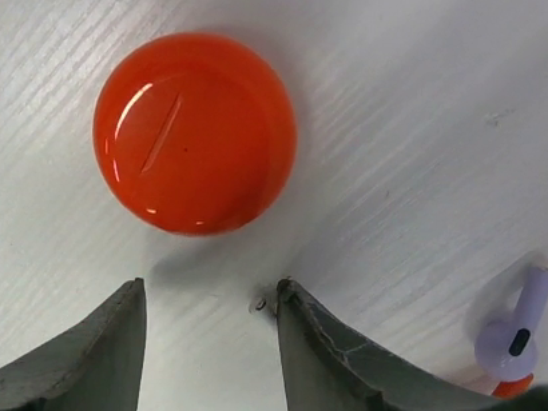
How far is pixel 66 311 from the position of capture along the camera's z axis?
159 mm

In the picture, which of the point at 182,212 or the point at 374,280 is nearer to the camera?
the point at 182,212

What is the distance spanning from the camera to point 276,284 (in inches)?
5.93

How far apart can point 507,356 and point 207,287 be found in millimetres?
82

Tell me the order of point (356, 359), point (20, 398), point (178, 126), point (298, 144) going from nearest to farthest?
point (20, 398)
point (356, 359)
point (178, 126)
point (298, 144)

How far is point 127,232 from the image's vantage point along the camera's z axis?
0.486ft

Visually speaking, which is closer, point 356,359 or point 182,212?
point 356,359

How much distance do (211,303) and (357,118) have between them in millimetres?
67

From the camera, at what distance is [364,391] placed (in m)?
0.072

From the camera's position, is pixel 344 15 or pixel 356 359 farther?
pixel 344 15

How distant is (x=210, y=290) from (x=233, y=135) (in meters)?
0.055

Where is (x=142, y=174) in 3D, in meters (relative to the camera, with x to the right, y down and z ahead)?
(-0.031, -0.007, 0.120)

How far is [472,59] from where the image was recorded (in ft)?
0.420

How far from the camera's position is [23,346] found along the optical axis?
164 millimetres

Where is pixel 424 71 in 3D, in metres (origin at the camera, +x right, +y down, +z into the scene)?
(0.035, -0.032, 0.129)

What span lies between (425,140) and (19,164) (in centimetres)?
11.0

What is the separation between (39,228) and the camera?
149mm

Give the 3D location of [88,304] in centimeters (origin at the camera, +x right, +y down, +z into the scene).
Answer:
(-5.8, 3.1, 15.7)

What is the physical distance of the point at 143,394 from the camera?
0.550 ft

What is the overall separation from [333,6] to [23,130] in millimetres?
88

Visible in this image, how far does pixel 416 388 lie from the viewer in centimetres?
7.4

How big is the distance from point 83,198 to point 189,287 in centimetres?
4.0

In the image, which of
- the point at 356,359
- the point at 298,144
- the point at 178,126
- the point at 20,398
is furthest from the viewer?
the point at 298,144
